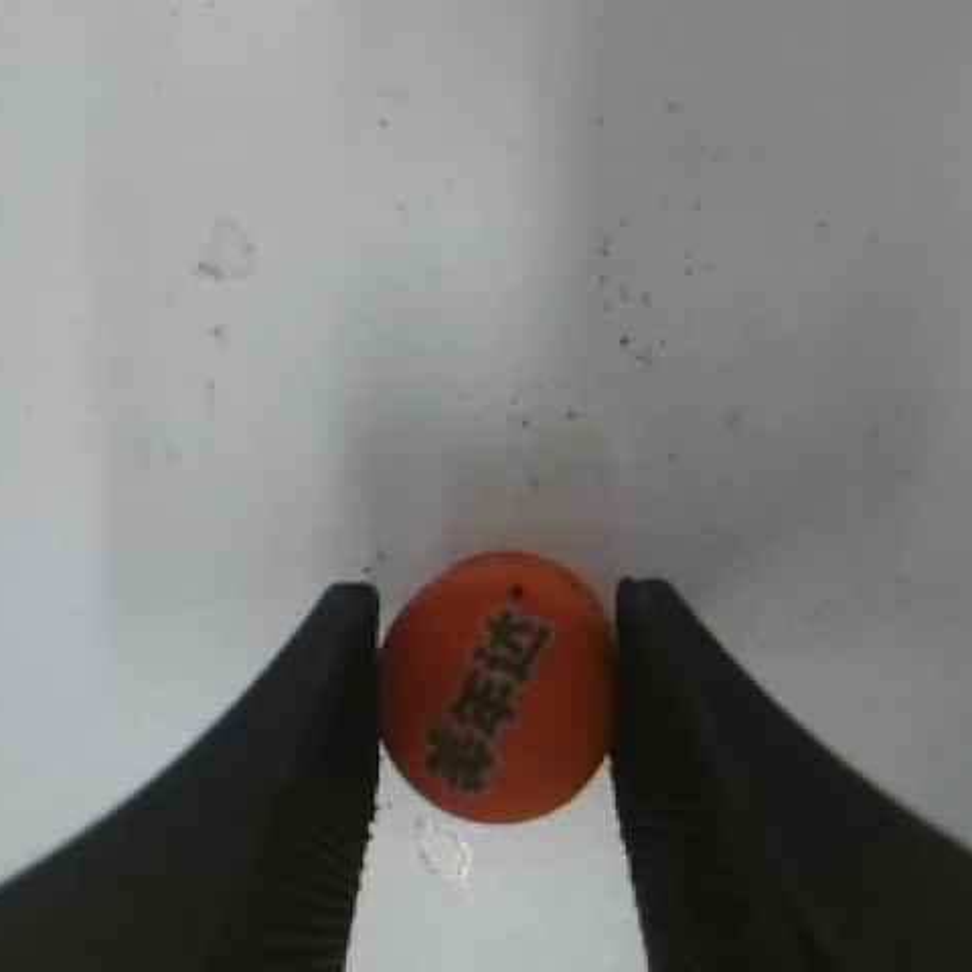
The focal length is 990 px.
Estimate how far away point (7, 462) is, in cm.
14.6
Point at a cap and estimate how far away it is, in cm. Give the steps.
Position in the image: (497, 687)
Edge pixels: (497, 551), (497, 823)
Apparent size = 823 − 551 = 272 px
True size ≈ 3.0 cm
Depth = focal length × true size ÷ apparent size = 990 × 3.0 ÷ 272 = 10.9 cm
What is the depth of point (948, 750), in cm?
13.4
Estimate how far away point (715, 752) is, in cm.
8.1
